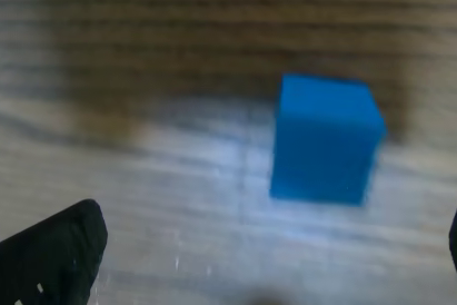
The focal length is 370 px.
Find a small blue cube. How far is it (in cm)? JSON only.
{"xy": [323, 140], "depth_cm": 8.9}
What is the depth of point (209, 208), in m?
0.132
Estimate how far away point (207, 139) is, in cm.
12.1
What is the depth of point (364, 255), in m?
0.138
